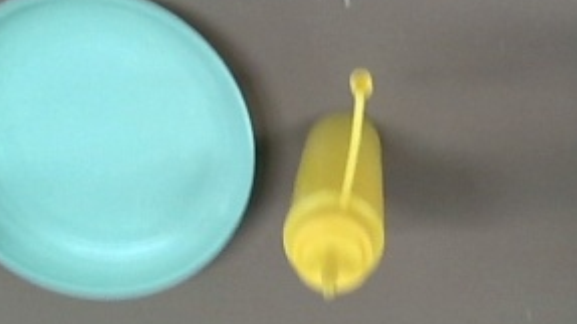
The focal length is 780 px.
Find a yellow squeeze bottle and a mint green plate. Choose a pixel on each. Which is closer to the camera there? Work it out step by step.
Yellow squeeze bottle: at (332, 234), depth ≈ 35.4 cm
Mint green plate: at (91, 137), depth ≈ 49.5 cm
Comparison: 35.4 < 49.5
Answer: yellow squeeze bottle
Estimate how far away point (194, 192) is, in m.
0.500
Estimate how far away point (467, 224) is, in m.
0.515
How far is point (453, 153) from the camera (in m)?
0.502
